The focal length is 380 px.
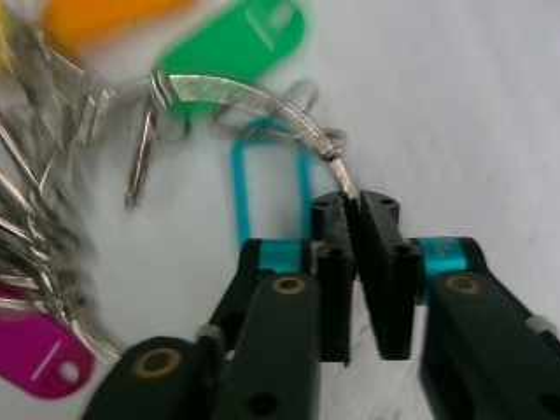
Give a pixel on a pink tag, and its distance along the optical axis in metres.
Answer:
[7, 345], 0.115 metres

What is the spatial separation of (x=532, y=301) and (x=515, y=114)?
0.187 feet

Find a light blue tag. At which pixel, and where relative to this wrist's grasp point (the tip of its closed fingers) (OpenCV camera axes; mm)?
(270, 184), offset (-21, -14, 0)

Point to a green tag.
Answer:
(233, 44)

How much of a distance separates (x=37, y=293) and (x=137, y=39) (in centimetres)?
7.7

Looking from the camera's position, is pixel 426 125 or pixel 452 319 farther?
pixel 426 125

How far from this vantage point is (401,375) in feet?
0.374

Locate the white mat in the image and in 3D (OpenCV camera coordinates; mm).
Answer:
[508, 112], at (67, -29, 107)

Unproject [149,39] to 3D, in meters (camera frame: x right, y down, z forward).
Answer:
(-0.037, -0.049, 0.111)

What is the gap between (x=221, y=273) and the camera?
0.114m

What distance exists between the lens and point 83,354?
4.57 inches

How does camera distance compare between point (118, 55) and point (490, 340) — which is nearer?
point (490, 340)

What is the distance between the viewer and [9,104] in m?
0.111

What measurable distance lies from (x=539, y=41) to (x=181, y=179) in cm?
11.2

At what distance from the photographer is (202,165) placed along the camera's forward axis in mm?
112

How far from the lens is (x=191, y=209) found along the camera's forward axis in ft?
0.372

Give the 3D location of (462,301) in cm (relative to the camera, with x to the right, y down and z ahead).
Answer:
(3.1, 1.6, 6.3)

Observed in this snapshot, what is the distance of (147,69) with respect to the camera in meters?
0.112

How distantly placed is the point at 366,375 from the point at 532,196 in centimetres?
7.4

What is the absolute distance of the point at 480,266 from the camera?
0.075 metres
